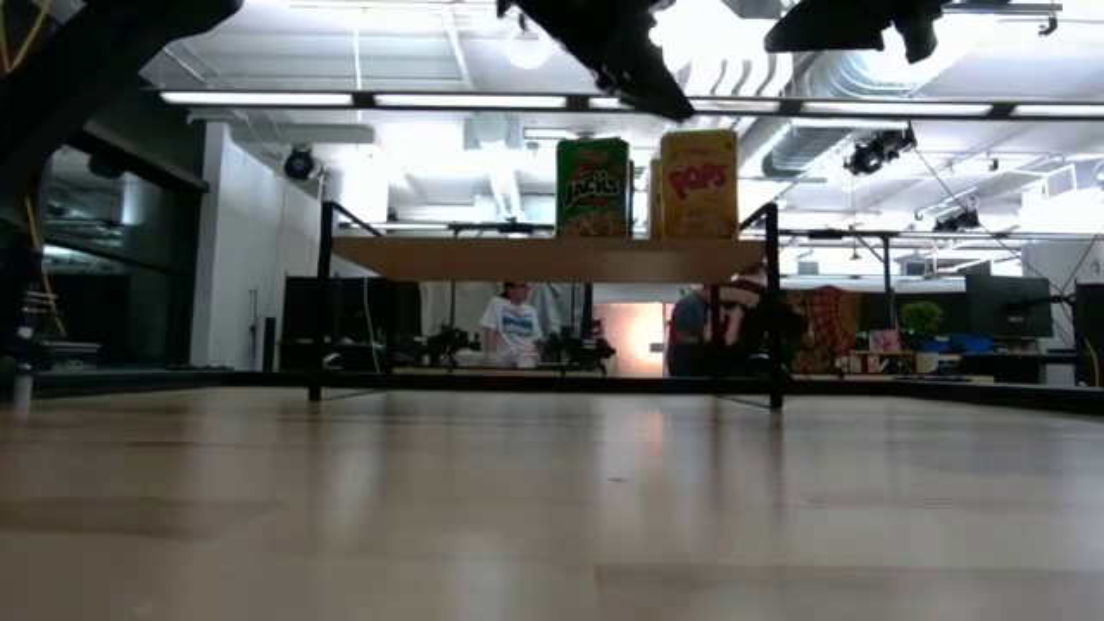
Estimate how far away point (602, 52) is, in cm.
47.0
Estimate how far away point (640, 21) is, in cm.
46.1
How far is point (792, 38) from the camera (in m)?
0.398
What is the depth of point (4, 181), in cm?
39.5
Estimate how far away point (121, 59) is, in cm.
42.1
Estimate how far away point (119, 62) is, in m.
0.422
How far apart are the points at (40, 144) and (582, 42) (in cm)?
43.8
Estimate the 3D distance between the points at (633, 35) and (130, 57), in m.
0.391
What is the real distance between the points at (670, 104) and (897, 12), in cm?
19.1
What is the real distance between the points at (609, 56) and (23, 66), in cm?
42.6
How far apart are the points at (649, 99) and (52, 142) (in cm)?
47.9
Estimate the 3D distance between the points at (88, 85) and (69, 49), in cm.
2.5
